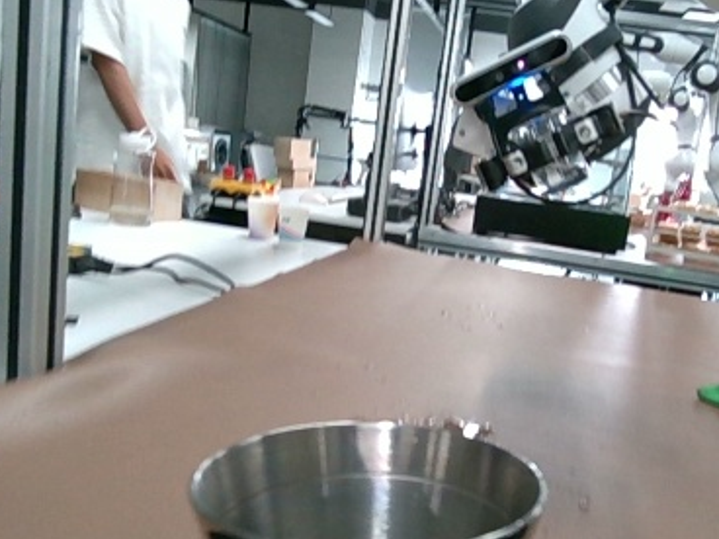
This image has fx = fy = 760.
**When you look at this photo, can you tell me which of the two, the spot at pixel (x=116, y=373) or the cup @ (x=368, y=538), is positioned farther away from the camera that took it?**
spot at pixel (x=116, y=373)

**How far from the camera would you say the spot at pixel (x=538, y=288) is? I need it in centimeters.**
146.1

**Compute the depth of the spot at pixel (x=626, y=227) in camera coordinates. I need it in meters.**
2.263

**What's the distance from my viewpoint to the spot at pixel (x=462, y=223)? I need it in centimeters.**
261.6

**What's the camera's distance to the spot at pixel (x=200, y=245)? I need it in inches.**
60.7

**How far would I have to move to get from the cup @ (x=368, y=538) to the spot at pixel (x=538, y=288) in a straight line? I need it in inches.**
54.2

